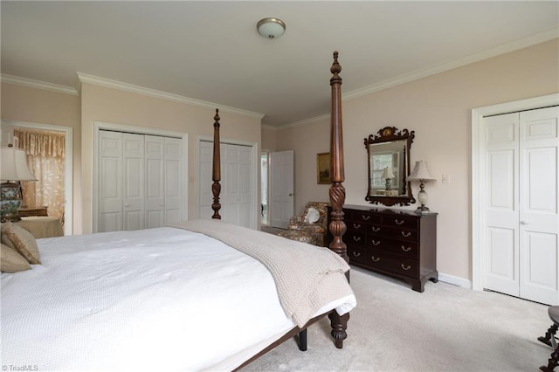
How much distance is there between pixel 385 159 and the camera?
366 cm

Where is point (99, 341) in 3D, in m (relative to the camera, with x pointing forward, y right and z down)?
(0.87, -0.62, 0.54)

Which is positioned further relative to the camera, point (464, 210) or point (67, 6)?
point (464, 210)

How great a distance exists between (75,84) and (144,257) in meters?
3.47

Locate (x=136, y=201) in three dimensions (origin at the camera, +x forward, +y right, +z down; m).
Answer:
(3.87, -2.19, 0.23)

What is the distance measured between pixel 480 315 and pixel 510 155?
5.53 feet

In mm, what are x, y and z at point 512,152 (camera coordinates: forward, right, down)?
(2682, 2470, -357)

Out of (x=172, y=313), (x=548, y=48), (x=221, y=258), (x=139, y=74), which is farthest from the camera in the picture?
(x=139, y=74)

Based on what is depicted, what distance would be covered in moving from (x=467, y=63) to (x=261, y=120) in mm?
3706

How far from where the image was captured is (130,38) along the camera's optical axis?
2516mm

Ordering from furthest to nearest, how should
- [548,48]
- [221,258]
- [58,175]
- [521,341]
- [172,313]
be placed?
[58,175], [548,48], [521,341], [221,258], [172,313]

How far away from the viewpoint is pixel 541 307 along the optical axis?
8.00 feet

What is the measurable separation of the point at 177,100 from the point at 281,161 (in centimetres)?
274

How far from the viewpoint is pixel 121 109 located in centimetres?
367

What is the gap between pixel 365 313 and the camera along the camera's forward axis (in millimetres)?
2350

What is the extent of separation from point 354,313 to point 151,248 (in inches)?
72.8

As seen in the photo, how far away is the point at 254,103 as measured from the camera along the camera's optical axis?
4488 mm

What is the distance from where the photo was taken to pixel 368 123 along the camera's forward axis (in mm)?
3883

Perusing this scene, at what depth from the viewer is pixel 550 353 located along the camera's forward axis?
1.79 m

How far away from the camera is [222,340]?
1125 mm

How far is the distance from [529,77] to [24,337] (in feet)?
13.4

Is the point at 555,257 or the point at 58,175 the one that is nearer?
the point at 555,257

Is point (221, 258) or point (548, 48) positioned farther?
point (548, 48)
